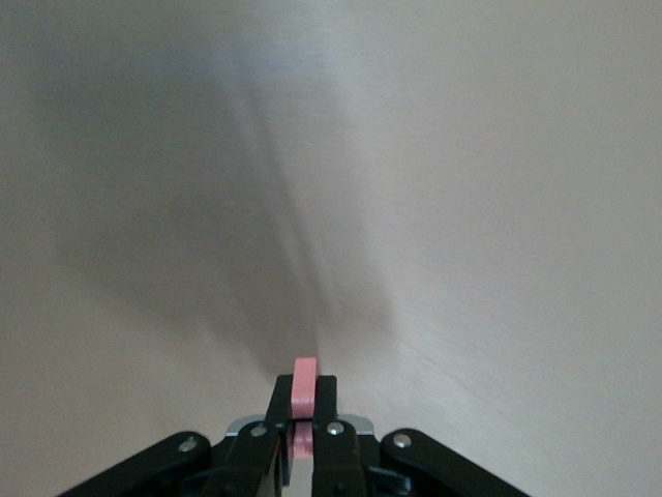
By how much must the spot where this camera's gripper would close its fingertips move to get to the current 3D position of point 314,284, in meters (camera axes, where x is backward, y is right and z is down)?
(-0.012, 0.003, -0.045)

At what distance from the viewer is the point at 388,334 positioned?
17.7 cm

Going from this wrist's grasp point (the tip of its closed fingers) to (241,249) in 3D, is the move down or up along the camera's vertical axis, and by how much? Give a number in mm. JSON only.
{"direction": "up", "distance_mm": 60}

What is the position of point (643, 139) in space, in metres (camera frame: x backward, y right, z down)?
(-0.176, 0.138, -0.049)

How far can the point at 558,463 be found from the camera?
18.0cm

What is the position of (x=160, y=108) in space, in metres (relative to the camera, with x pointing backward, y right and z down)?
(-0.173, -0.075, -0.062)

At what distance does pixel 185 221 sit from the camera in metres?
0.174

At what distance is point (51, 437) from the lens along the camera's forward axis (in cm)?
17.5

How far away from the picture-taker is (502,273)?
0.581 ft

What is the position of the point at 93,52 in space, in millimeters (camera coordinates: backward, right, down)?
(-172, -104, -86)

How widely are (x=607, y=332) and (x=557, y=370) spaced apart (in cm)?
2.8

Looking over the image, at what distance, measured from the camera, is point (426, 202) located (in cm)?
17.6

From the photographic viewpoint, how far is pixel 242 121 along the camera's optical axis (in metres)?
0.173

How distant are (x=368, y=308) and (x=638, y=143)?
0.140 m

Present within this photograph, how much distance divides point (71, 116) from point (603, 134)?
233mm

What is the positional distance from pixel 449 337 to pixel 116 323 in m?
0.147

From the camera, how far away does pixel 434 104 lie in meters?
0.174

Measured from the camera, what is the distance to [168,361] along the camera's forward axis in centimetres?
17.5

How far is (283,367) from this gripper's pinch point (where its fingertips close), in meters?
0.019

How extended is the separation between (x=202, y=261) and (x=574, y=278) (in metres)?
0.165

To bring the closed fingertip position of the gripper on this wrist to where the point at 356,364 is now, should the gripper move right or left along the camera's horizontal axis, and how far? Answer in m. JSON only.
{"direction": "right", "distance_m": 0.021}

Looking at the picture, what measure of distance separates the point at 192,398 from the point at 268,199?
3.69 inches
